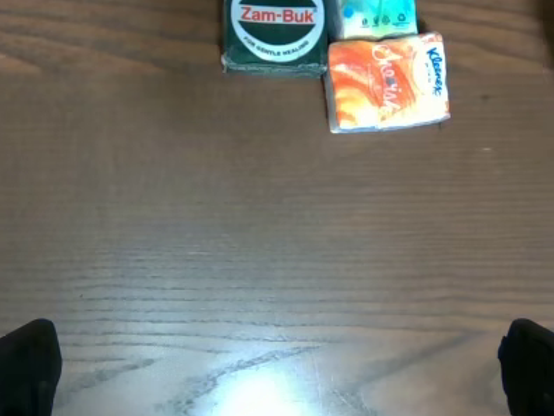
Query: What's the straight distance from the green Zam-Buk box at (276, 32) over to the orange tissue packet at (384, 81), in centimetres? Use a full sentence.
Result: The vector from the green Zam-Buk box at (276, 32) to the orange tissue packet at (384, 81) has a length of 7.1 cm.
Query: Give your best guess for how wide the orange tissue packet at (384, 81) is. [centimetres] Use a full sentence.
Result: Width-wise, the orange tissue packet at (384, 81) comes in at 7.3 cm.
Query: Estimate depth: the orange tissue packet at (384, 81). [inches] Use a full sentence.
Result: The orange tissue packet at (384, 81) lies at roughly 10.7 in from the camera.
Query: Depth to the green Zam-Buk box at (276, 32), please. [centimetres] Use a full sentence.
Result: The camera sees the green Zam-Buk box at (276, 32) at a depth of 27.0 cm.
